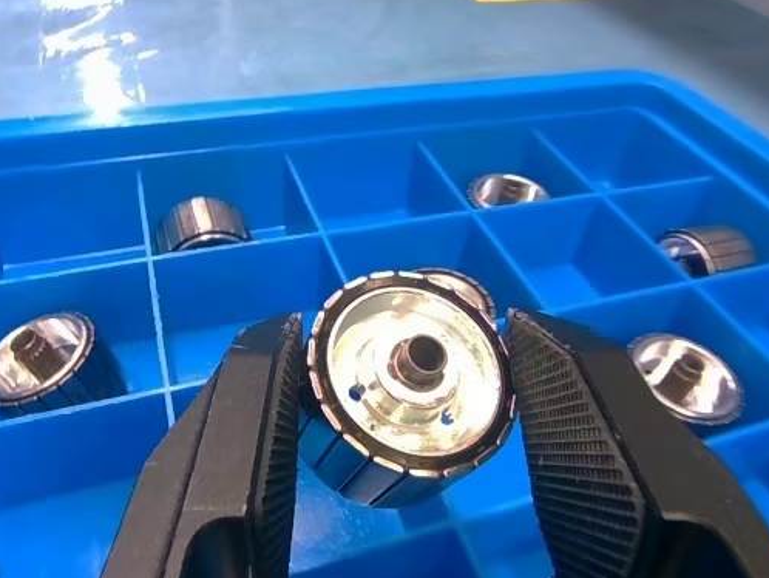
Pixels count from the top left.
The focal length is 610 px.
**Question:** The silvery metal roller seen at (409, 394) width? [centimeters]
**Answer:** 3 centimeters

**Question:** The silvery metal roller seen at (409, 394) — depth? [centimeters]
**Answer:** 9 centimeters

